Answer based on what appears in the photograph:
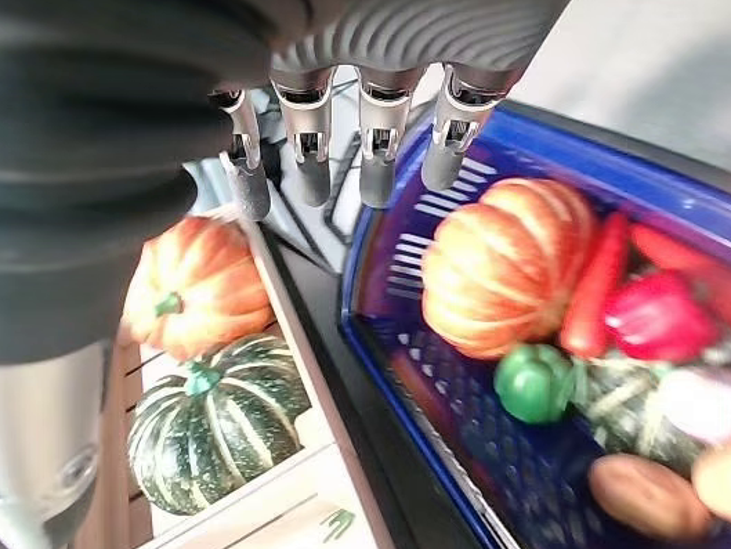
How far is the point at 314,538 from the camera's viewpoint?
52.2 centimetres

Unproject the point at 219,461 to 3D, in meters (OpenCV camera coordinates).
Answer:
(-0.153, 0.194, 0.437)

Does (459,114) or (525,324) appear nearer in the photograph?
(459,114)

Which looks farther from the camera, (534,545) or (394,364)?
(394,364)

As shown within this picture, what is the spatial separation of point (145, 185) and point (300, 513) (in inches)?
20.19

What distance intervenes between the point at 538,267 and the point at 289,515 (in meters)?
0.394

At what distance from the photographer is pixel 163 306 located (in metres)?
0.571

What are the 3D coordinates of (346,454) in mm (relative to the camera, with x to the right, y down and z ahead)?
(-19, 175, 415)

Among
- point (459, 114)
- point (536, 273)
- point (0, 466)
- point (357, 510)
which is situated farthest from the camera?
point (536, 273)

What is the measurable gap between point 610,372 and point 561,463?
0.115 metres

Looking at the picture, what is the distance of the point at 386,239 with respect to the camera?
567 mm

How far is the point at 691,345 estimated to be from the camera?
17.24 inches

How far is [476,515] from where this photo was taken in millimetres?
399

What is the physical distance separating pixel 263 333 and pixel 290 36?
549 millimetres

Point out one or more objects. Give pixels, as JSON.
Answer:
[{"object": "orange pumpkin", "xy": [195, 289]}]

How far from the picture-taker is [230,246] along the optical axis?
624 millimetres

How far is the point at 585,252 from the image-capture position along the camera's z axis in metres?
0.534

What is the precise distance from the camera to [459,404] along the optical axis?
20.41 inches
